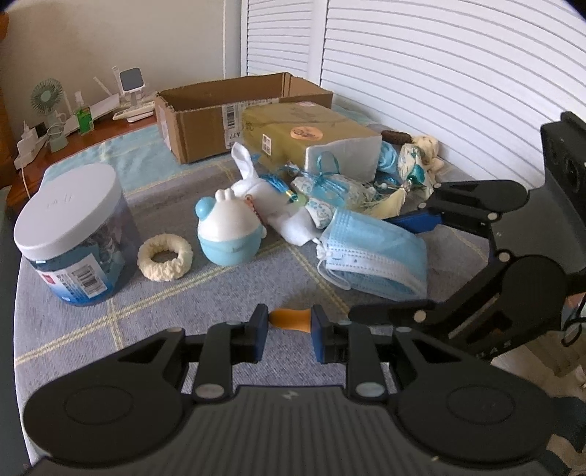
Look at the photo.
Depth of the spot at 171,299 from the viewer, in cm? 17.4 centimetres.
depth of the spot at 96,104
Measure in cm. 61.9 centimetres.
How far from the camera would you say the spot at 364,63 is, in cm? 41.8 centimetres.
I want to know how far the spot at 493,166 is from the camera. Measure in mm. 304 millimetres.
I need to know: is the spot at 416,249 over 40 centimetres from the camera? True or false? False.
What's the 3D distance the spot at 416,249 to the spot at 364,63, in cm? 42.4 centimetres.
